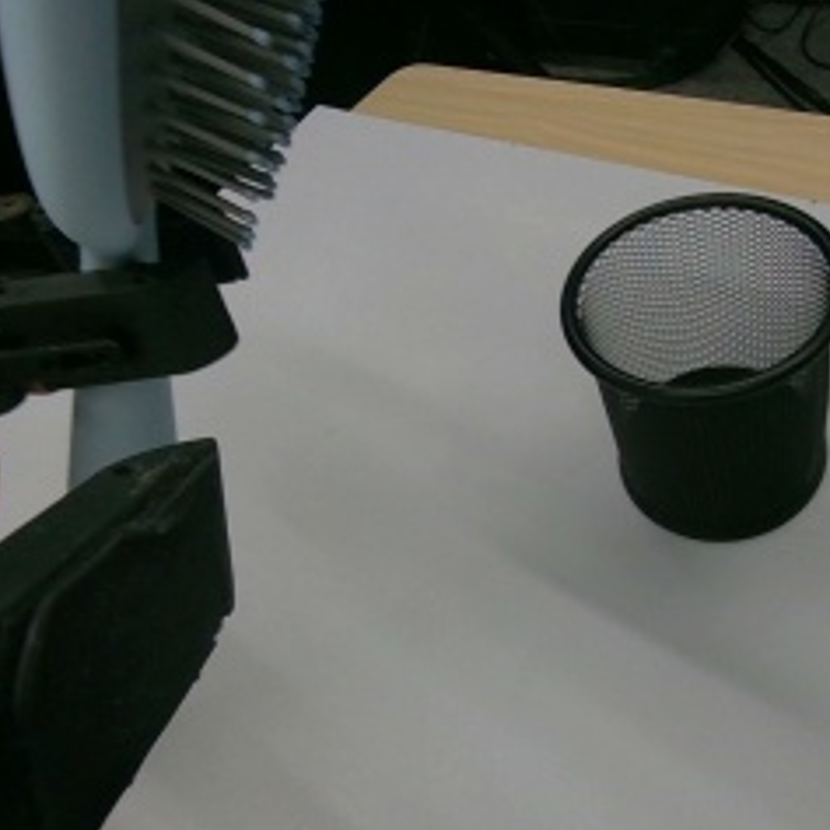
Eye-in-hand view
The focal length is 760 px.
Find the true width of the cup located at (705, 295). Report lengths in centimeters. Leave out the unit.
7.1
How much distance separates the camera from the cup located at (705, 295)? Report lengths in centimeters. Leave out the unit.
29.4
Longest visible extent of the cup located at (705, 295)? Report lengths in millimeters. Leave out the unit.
126
